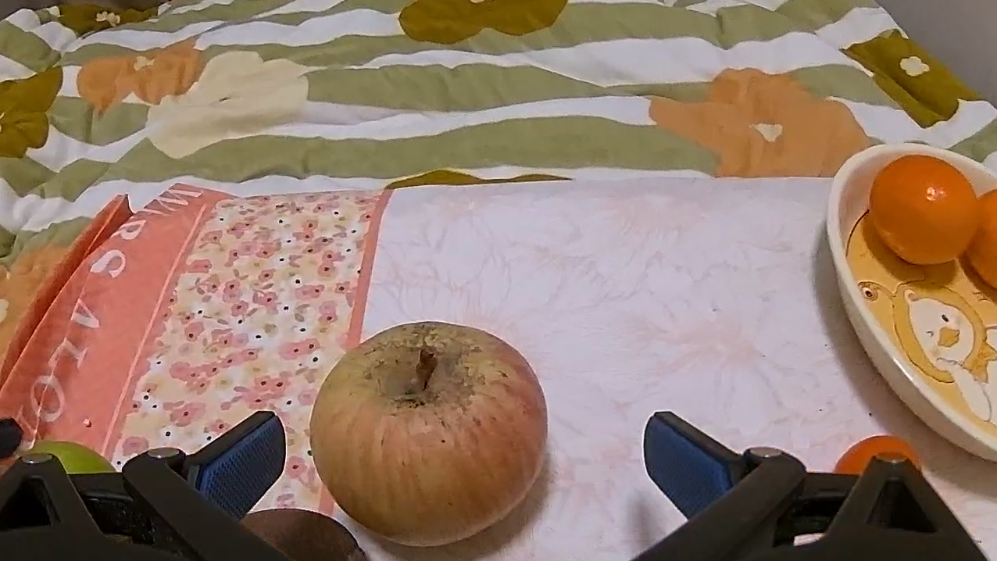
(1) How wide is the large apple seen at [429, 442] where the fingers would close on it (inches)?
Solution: 2.8 in.
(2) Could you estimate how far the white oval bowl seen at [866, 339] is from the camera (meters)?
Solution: 0.194 m.
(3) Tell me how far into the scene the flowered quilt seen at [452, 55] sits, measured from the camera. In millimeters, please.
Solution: 741 mm.
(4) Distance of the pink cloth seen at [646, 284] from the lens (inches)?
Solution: 9.9 in.
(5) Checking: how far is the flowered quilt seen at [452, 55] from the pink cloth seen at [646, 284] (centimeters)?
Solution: 58.5 cm.
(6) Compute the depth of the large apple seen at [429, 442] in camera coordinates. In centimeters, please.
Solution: 15.3 cm.
